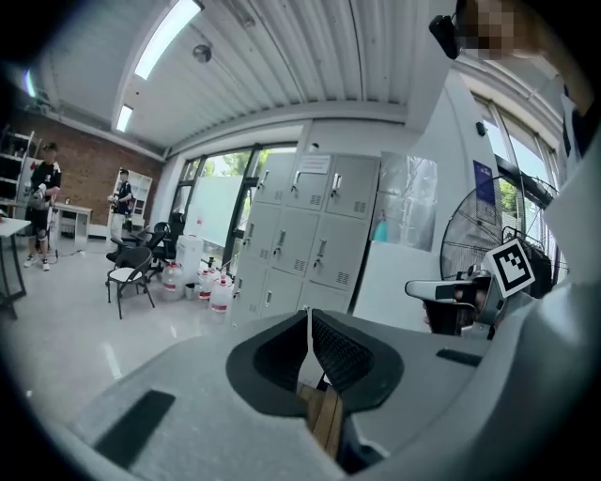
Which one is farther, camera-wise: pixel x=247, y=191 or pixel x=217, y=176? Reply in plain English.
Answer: From the camera's viewpoint, the farther of pixel x=247, y=191 and pixel x=217, y=176 is pixel x=217, y=176.
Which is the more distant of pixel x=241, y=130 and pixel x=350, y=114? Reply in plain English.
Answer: Of pixel x=241, y=130 and pixel x=350, y=114, the one sitting further away is pixel x=241, y=130.
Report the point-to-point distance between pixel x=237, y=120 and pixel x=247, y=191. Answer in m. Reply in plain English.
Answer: The distance separating pixel x=237, y=120 and pixel x=247, y=191 is roughly 1.22 metres.
